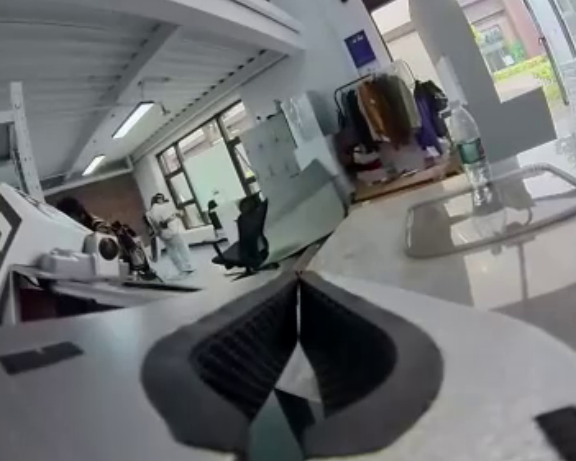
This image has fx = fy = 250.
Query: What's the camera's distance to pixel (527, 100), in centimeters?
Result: 113.1
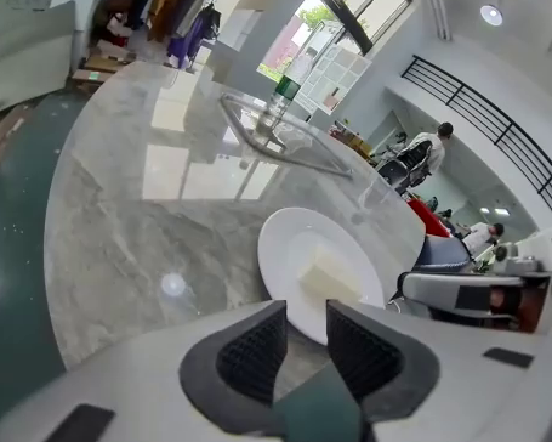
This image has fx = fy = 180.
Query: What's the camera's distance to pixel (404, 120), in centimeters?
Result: 447.7
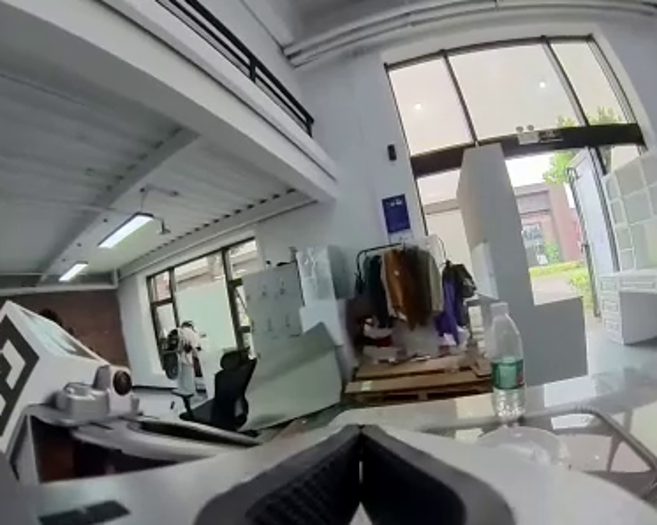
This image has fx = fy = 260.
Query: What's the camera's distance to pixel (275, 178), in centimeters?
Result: 334.1
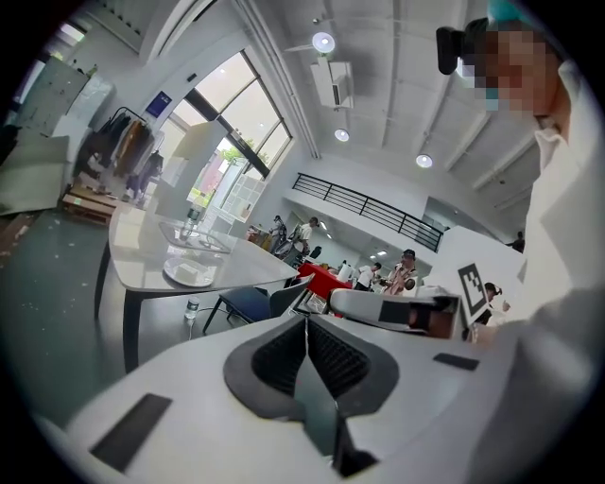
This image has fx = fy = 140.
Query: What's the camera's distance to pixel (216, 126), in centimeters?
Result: 146.1
